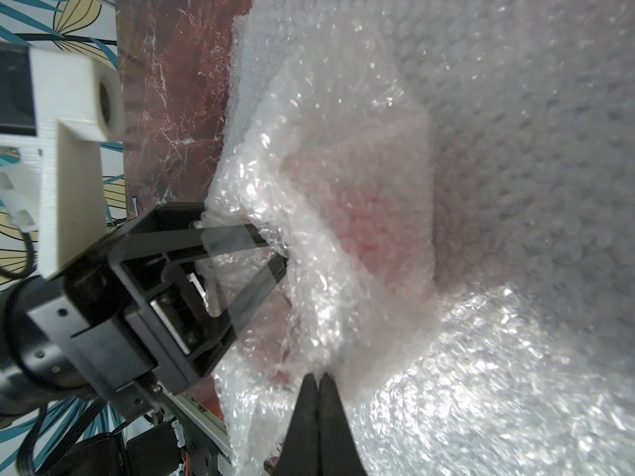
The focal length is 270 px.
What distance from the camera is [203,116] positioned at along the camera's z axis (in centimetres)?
32.9

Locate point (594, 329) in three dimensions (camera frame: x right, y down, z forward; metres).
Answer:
(0.117, 0.036, 0.113)

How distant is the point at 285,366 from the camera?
0.121m

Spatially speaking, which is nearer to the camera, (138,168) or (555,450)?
(555,450)

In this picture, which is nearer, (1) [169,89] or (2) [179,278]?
(2) [179,278]

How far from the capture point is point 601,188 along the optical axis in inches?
4.27

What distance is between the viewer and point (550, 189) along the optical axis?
4.66 inches

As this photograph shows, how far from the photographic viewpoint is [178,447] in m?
0.379

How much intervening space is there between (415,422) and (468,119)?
16.4 cm

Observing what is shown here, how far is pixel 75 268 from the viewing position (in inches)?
4.37

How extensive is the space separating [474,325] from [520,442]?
53 mm

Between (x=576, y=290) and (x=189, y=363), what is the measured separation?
16.9 cm

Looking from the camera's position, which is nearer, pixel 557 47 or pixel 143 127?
pixel 557 47

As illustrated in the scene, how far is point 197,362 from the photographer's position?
0.393 ft

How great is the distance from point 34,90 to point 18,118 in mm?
12

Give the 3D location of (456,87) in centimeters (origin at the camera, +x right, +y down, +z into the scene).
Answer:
(7.2, -7.3, 13.8)

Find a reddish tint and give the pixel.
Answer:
(367, 235)

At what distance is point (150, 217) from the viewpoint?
15.3cm
